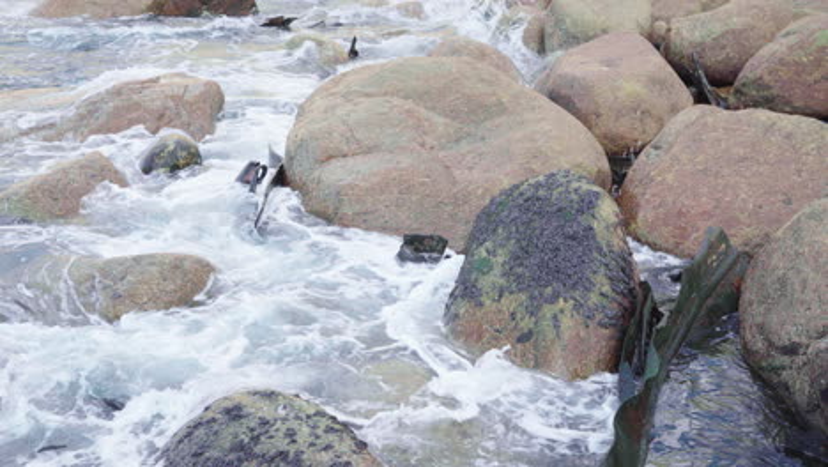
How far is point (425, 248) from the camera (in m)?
5.43
